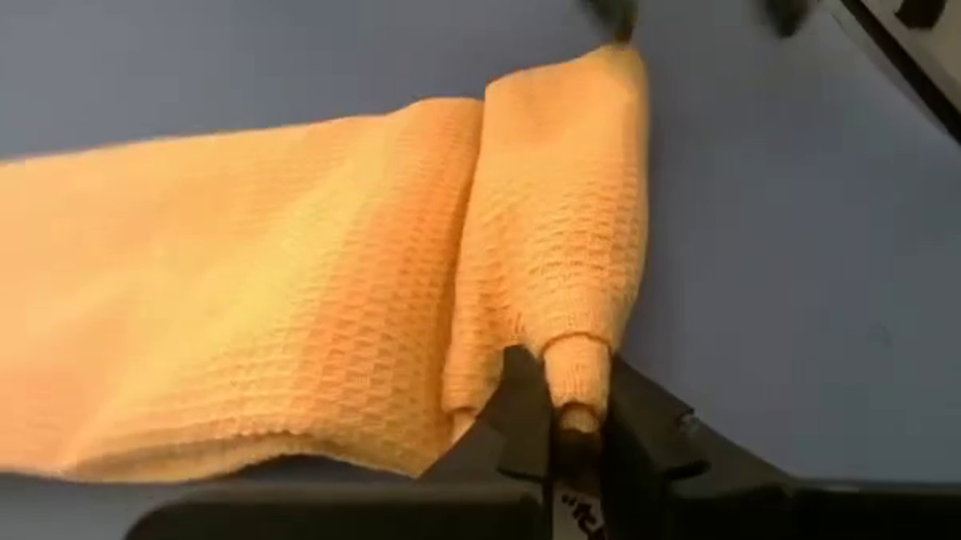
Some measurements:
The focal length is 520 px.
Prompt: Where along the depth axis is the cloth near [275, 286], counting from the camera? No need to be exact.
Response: 0.13 metres

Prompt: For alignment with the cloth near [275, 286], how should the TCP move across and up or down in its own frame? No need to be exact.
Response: 0.07 metres to the left, 0.01 metres up

